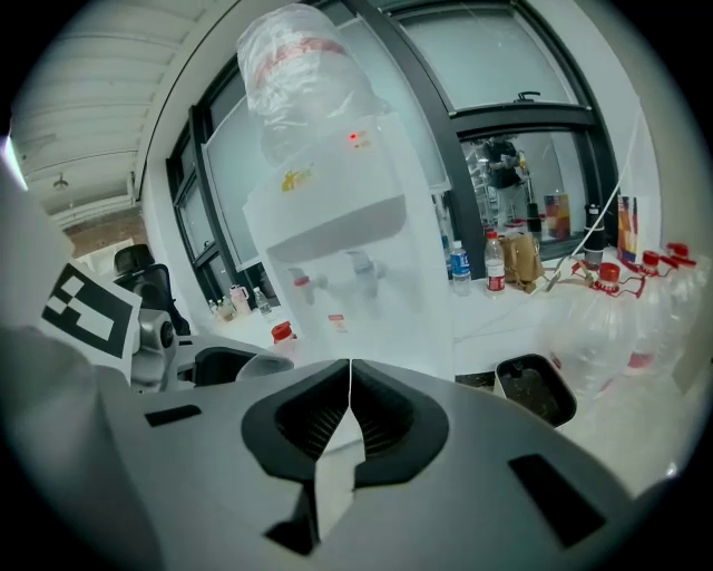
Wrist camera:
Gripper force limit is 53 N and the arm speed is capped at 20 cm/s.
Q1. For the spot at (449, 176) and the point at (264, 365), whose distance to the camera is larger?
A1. That's the spot at (449, 176).

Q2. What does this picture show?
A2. A gripper points toward a white water dispenser with a plastic-covered bottle on top, with dark-framed windows behind it and large clear jugs with red caps on the right.

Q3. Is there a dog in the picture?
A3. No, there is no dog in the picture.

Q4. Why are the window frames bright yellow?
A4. The window frames are not yellow; they are black or very dark.

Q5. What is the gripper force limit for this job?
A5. The gripper force limit is 53 N.

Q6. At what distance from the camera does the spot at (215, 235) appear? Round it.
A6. 117 cm.

